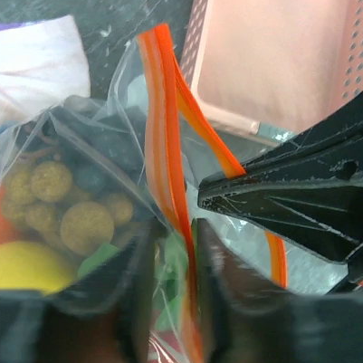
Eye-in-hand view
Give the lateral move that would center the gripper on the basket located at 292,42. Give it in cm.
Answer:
13.4 cm to the right.
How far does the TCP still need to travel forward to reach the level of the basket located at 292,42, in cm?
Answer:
29.5 cm.
